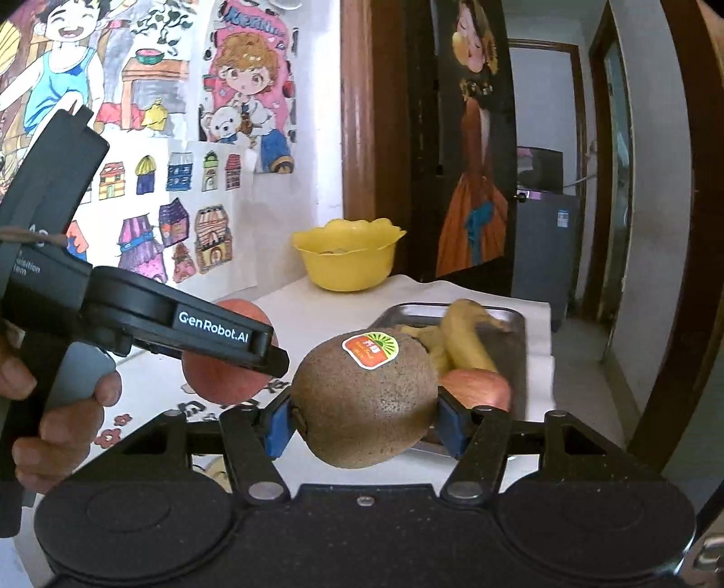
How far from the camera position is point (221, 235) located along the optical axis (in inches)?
20.09

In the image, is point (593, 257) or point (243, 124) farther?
point (593, 257)

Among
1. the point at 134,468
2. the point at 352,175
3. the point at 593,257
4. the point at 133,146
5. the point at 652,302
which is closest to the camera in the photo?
the point at 134,468

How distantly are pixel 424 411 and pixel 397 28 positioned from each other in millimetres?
973

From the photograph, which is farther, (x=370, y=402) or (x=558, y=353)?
(x=558, y=353)

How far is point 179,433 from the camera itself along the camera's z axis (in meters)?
0.072

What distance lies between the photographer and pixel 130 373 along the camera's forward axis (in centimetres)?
34.4

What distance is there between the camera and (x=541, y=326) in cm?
46.9

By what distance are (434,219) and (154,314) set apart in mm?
939

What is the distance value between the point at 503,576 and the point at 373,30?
0.860 meters

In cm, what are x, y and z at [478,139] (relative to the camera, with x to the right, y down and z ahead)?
(40.6, -62.1, 105.8)

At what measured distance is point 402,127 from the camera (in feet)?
2.573

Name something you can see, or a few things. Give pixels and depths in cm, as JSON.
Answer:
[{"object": "stickered kiwi", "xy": [367, 398], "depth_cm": 10.7}]

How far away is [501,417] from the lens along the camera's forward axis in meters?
0.089

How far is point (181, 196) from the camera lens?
421mm

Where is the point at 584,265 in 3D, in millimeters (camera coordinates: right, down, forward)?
(1562, -333, 2027)

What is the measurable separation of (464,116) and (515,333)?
88.7 cm

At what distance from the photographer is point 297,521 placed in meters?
0.048
